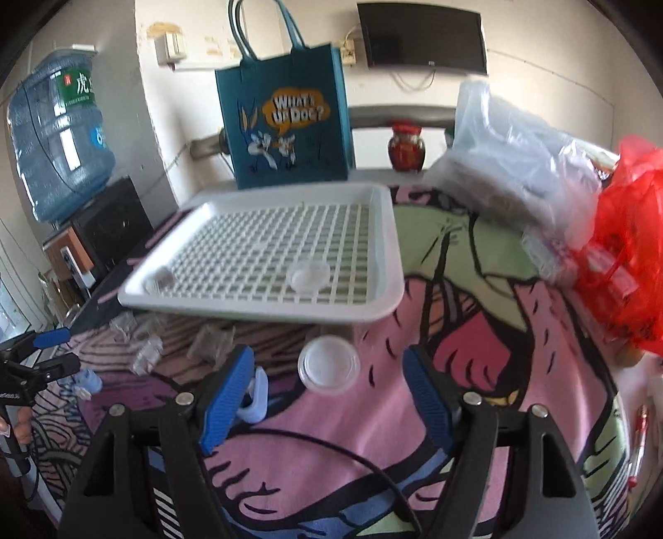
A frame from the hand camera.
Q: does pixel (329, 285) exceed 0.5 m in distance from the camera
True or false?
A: false
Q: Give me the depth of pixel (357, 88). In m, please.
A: Pixel (357, 88) sits about 1.215 m away.
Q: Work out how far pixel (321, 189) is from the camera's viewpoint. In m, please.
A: Its depth is about 0.365 m.
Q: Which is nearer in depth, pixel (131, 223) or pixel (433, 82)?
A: The nearer one is pixel (131, 223).
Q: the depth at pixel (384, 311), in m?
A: Depth: 0.171 m.
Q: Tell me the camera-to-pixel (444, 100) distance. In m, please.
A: Depth: 1.159 m.
